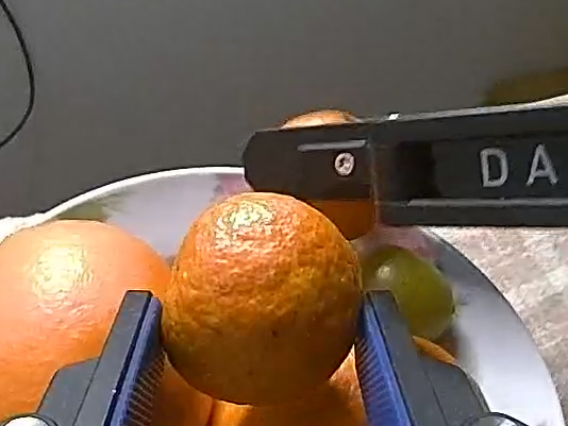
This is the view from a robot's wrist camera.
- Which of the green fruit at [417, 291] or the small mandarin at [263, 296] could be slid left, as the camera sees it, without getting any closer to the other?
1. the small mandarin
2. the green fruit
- 1.
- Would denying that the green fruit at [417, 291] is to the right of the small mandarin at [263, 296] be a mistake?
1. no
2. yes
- 2.
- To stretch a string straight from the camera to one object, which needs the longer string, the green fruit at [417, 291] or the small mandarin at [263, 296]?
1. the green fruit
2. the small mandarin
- 1.
